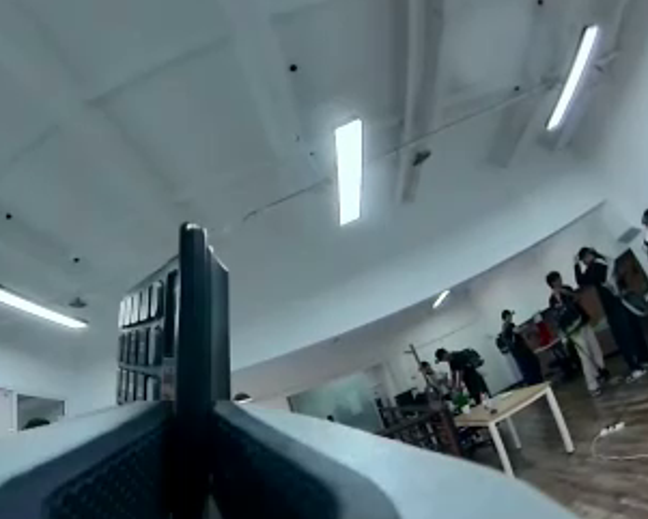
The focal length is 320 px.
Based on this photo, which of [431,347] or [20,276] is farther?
[431,347]

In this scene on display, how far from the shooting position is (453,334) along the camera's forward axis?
23.179ft

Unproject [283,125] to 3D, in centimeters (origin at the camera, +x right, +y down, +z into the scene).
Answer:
(-31.1, -117.8, 275.9)

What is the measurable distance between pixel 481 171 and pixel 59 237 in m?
5.404

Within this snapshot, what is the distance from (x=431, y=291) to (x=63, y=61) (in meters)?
4.208

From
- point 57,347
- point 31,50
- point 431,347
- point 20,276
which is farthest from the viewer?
point 431,347

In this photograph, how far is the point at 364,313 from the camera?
3.929 meters

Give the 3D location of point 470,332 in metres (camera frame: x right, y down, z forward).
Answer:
(3.119, 1.509, 7.073)

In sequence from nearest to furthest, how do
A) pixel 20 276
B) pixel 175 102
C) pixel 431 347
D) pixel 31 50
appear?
1. pixel 31 50
2. pixel 175 102
3. pixel 20 276
4. pixel 431 347

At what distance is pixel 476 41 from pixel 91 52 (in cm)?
318.9

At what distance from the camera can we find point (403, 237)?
4.296m

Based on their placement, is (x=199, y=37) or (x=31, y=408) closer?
(x=199, y=37)

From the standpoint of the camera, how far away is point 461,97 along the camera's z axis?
3.254m

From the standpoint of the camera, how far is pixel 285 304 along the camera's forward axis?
3991 mm

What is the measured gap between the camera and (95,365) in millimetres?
3572

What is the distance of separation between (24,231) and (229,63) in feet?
8.508

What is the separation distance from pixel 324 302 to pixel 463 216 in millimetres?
2129

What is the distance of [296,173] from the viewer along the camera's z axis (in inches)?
132.08

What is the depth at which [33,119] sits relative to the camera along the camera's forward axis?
1554 mm

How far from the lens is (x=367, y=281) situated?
4.093 metres

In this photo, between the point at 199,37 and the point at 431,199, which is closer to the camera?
the point at 199,37

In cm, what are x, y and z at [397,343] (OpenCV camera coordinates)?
(155.7, 172.2, 703.2)

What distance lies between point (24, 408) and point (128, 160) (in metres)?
3.218
